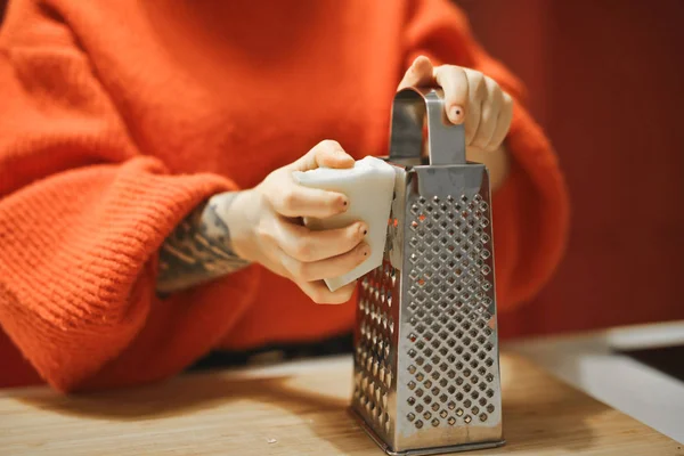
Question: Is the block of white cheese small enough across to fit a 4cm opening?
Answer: nope

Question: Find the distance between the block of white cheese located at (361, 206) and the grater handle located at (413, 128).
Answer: ~11.1cm

